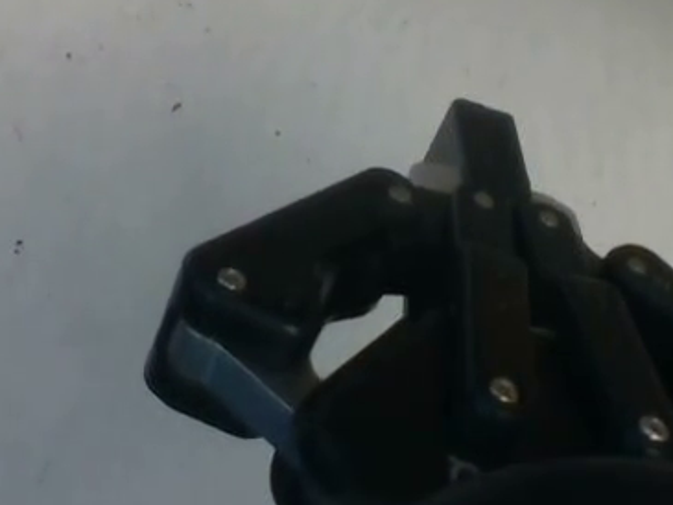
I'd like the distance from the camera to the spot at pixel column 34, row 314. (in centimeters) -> 43 cm
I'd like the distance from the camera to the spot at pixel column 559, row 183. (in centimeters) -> 43 cm
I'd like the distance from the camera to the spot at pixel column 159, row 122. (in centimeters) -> 40 cm
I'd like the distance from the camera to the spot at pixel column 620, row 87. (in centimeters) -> 41 cm
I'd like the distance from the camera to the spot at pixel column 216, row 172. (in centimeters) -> 41 cm
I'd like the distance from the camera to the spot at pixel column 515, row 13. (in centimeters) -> 40 cm
